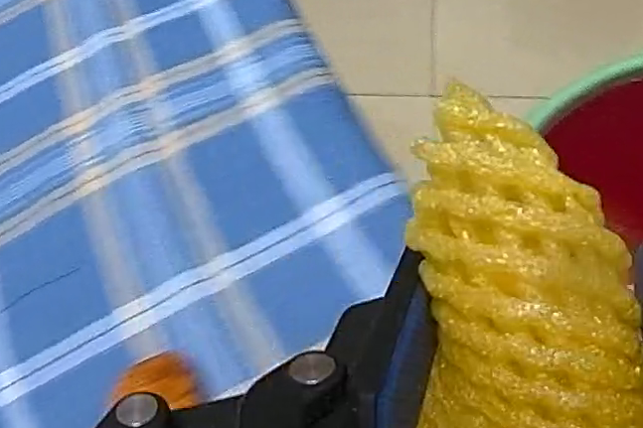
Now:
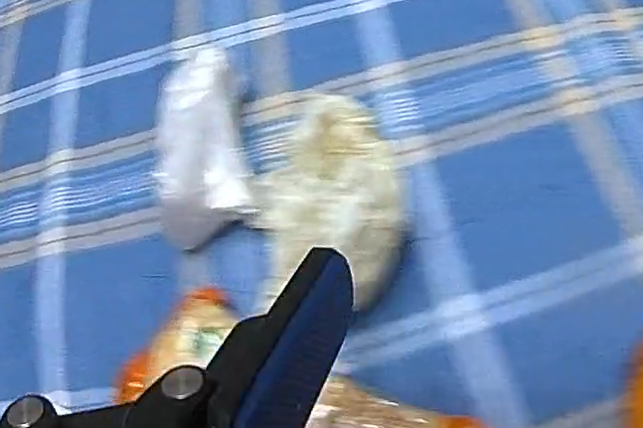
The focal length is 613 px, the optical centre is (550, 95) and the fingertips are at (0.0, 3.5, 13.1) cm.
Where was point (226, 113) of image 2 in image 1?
out of view
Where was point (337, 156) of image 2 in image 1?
out of view
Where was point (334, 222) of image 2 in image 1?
out of view
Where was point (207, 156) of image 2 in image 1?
out of view
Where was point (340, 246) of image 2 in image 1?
out of view
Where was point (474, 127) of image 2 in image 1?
[20, 218]
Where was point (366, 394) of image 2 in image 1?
out of view
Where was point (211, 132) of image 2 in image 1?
out of view
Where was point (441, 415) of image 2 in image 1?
out of view
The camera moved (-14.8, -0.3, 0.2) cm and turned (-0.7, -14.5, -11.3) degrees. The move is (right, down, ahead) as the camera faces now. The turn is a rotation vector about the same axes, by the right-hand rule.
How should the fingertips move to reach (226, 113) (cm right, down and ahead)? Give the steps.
In image 1: out of view, so can't triangulate
Depth ≈ 19.6 cm
Right of the camera ≈ -11.5 cm
Down from the camera ≈ 0.6 cm
From the fingertips = (right, down, depth) - fingertips = (-11.5, 0.6, 19.6) - (0.0, 3.5, 13.1) = (-11.5, -2.9, 6.5) cm
Is that point where the fingertips would close? no
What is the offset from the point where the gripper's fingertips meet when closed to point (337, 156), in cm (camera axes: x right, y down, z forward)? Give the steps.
In image 1: out of view, so can't triangulate
Depth ≈ 16.9 cm
Right of the camera ≈ -6.2 cm
Down from the camera ≈ 1.7 cm
From the fingertips = (right, down, depth) - fingertips = (-6.2, 1.7, 16.9) - (0.0, 3.5, 13.1) = (-6.2, -1.8, 3.8) cm
Is that point where the fingertips would close? no
